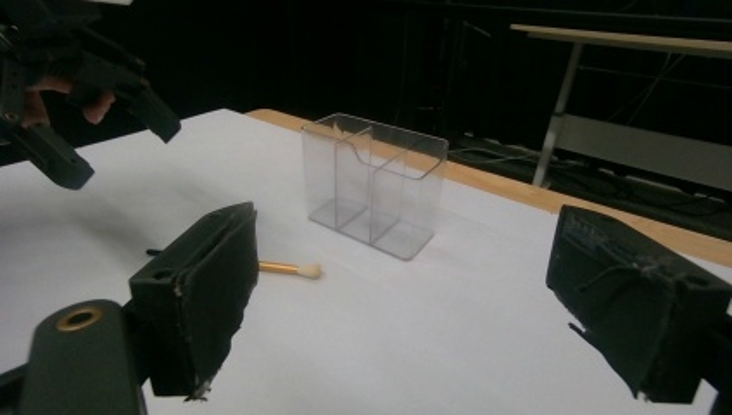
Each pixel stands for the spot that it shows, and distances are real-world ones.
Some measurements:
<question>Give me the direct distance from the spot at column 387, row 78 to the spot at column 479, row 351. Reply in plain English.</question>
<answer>I'd say 1383 mm.</answer>
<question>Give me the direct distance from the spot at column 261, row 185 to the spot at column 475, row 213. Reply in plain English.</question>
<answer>I'd say 259 mm.</answer>
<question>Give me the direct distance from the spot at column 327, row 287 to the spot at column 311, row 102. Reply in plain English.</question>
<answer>I'd say 1478 mm.</answer>
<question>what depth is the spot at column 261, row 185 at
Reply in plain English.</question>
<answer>Approximately 465 mm.</answer>
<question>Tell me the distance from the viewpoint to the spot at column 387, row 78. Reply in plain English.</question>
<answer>About 1503 mm.</answer>
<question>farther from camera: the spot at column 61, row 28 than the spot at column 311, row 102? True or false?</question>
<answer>False.</answer>
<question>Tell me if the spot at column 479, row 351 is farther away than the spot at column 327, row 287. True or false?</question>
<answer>False.</answer>
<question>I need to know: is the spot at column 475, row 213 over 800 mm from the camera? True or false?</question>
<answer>False.</answer>
